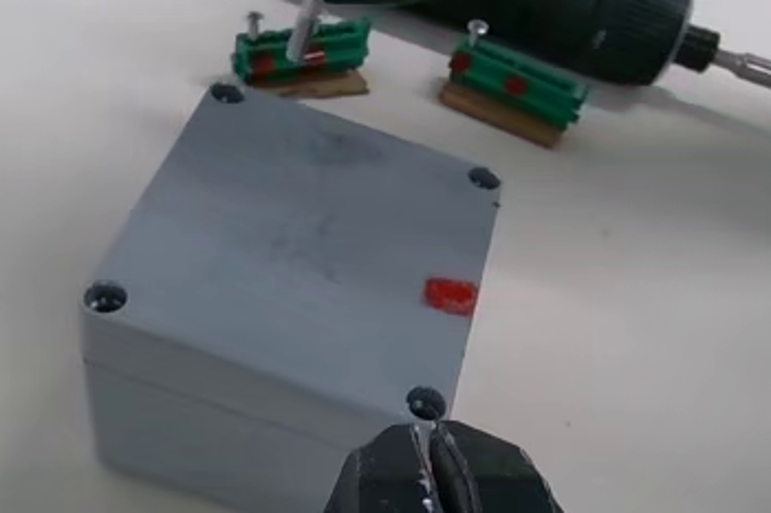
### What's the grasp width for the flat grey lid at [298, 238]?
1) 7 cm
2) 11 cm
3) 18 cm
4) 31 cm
1)

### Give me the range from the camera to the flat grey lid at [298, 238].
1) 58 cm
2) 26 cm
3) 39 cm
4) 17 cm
4)

